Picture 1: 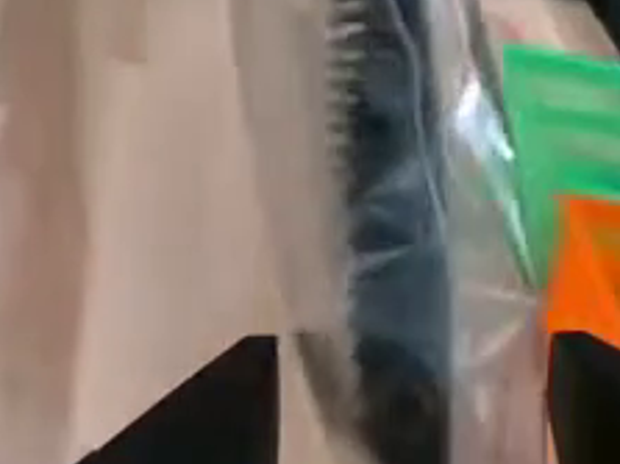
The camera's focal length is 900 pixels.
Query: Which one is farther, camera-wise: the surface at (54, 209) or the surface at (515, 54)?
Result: surface at (515, 54)
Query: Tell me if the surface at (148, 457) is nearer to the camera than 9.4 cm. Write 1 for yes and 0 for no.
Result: 1
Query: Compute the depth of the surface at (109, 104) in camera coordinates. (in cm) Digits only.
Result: 41.4
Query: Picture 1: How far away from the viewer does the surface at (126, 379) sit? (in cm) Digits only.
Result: 30.3
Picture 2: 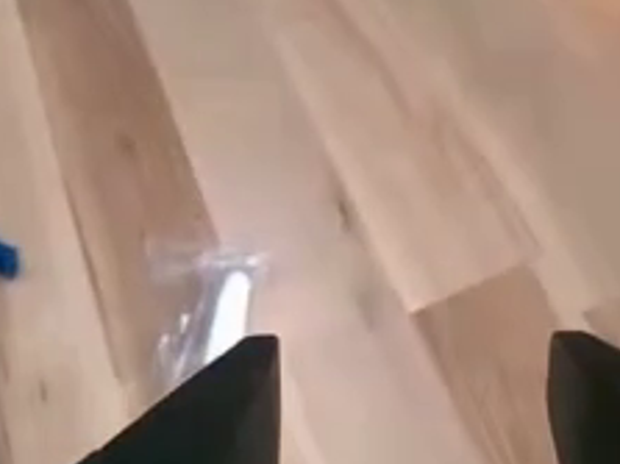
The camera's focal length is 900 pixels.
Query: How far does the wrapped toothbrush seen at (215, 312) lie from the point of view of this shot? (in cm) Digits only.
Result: 27.4
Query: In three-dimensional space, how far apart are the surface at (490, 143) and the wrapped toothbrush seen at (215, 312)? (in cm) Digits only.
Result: 10.3
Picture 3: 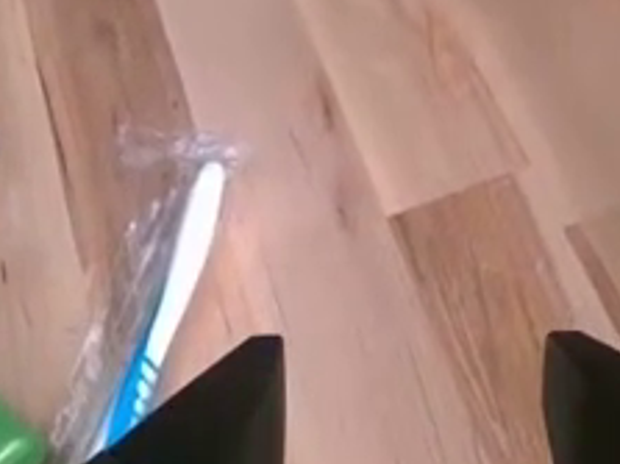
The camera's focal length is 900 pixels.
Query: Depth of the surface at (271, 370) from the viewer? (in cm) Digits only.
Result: 9.4
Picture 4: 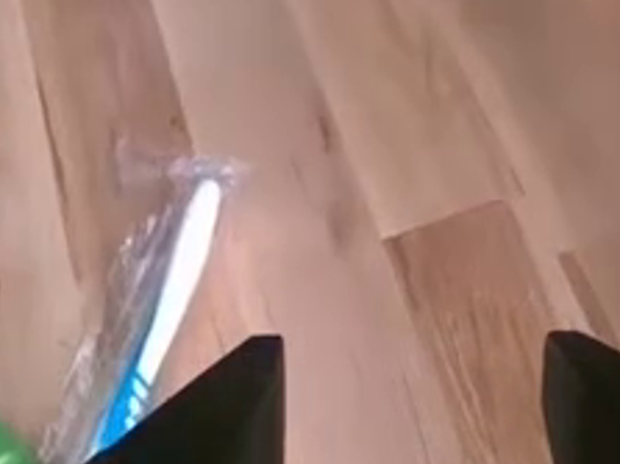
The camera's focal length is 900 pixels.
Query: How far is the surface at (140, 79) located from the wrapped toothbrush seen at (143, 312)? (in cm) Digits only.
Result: 8.7
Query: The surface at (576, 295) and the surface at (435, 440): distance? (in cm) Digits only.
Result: 5.6
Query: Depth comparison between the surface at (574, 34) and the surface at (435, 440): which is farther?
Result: surface at (574, 34)
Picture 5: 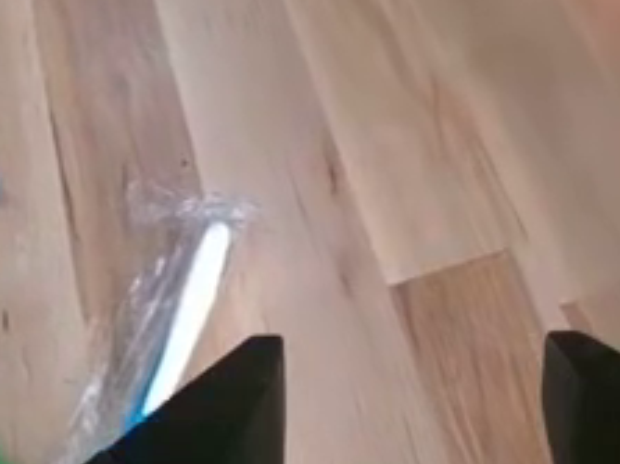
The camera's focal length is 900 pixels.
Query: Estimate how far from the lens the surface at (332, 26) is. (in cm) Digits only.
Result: 31.5
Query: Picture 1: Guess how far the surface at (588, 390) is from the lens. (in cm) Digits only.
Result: 9.1
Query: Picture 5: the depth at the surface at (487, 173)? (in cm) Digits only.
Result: 27.8
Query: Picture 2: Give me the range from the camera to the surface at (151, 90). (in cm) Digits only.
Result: 33.2
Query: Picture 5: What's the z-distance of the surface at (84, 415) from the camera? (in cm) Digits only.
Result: 25.3
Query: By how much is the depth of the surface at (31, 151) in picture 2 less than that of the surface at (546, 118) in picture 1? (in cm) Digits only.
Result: 12.1
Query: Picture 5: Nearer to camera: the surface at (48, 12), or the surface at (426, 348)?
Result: surface at (426, 348)
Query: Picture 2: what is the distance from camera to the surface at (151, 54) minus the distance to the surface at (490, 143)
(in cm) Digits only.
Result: 5.4
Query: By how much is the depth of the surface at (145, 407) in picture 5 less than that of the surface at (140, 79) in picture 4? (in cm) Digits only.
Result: 5.4
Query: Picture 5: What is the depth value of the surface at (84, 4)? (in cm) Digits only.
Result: 33.4
